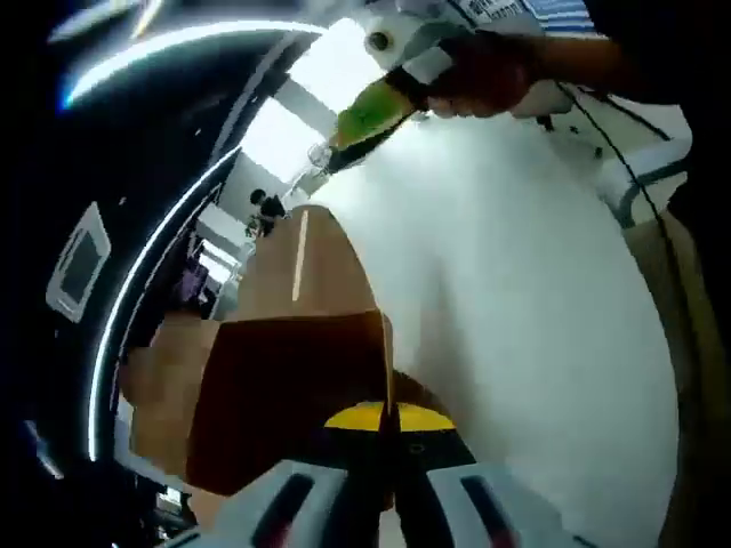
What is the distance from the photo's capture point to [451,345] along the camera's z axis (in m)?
0.16

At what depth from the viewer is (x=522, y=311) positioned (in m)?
0.13

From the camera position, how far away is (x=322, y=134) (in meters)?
3.73

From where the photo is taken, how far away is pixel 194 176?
3060mm

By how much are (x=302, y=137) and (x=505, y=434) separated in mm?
5065

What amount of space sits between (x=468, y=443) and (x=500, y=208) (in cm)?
18.4

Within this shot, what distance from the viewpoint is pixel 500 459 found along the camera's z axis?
9.4 centimetres

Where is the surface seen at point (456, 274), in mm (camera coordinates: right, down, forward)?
(58, -15, 186)

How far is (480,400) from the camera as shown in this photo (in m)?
0.12

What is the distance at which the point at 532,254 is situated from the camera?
0.467 feet

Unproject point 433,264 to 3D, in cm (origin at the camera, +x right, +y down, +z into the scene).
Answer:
(4.5, -2.6, 21.1)

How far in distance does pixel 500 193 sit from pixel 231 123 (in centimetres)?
487.6

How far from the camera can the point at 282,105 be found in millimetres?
3182

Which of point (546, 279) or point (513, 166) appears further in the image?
point (513, 166)

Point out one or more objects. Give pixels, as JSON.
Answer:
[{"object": "open paper box", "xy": [291, 395]}]

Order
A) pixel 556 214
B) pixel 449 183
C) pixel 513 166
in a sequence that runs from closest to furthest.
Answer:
pixel 556 214 → pixel 513 166 → pixel 449 183

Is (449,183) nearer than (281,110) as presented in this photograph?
Yes

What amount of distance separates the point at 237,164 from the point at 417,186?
563.2 centimetres
